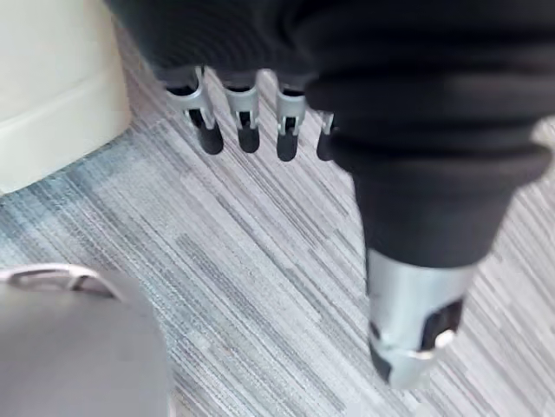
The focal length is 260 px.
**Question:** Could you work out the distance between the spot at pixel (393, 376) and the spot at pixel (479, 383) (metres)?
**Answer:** 0.919 metres

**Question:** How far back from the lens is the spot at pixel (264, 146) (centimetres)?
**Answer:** Looks like 66.6 centimetres.

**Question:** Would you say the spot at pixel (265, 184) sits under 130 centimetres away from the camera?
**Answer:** Yes.

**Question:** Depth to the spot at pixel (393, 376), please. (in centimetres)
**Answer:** I'd say 6.9 centimetres.

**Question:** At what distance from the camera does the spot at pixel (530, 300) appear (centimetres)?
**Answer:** Maybe 88.7 centimetres.

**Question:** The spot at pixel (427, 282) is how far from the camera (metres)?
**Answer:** Depth: 0.074 metres.

